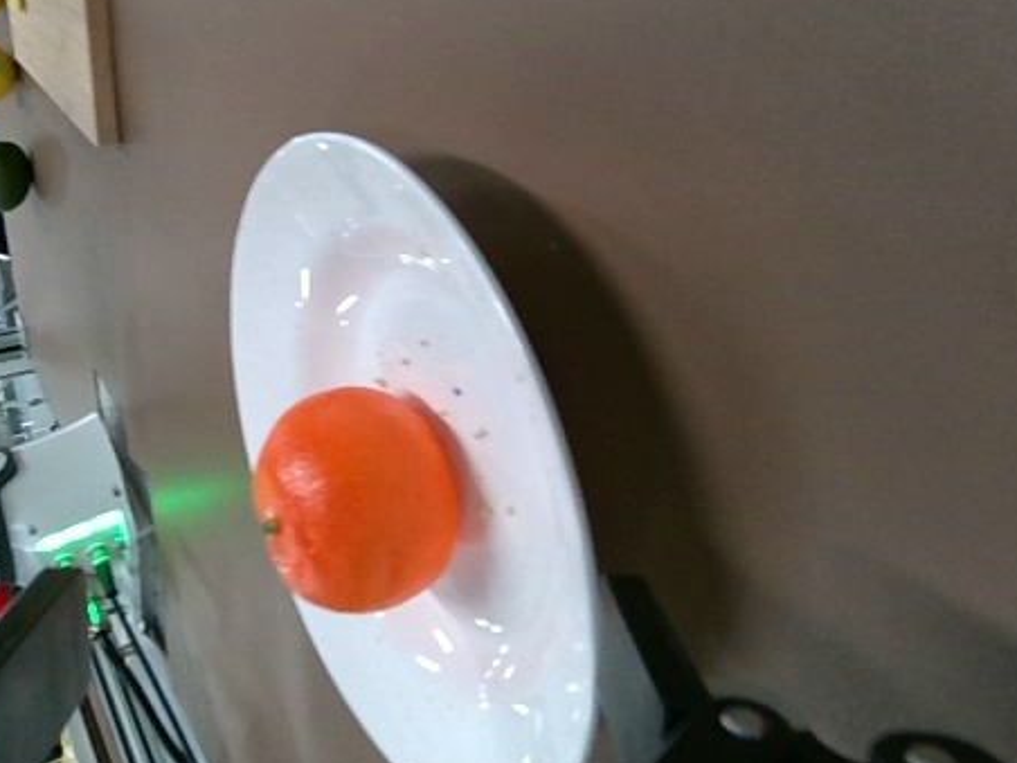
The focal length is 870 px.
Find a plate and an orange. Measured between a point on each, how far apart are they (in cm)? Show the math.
Plate: at (361, 282), depth ≈ 31.0 cm
Orange: at (354, 487), depth ≈ 26.8 cm
Gap across the image ≈ 6.3 cm
Depth gap = 31.0 − 26.8 = 4.2 cm
Total distance = √(gap across the image² + depth gap²) = √(6.3² + 4.2²) = 7.6 cm
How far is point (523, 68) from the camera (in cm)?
22.9
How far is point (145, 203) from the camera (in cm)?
58.3
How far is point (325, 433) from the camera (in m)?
0.276
